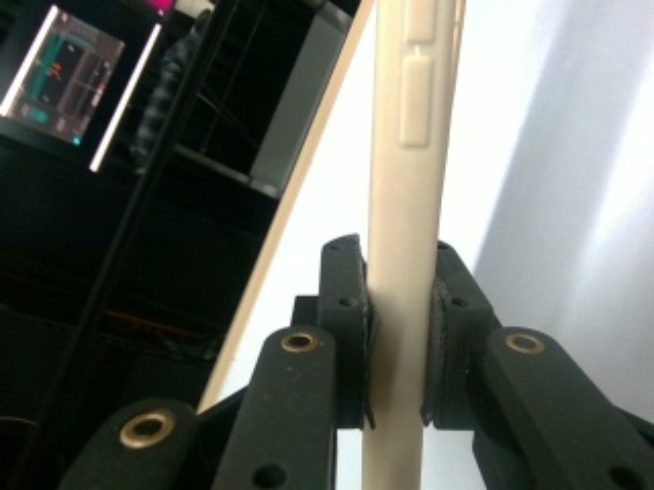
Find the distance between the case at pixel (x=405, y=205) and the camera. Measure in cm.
approx. 8.1 centimetres

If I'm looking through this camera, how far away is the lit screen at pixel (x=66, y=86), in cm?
approx. 152.2 centimetres

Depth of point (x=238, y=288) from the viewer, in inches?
approx. 63.6 inches

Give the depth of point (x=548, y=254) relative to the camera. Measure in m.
approx. 0.179 metres

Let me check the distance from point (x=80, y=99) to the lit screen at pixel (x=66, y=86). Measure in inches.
approx. 2.2 inches

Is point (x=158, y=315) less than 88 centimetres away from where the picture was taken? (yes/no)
no

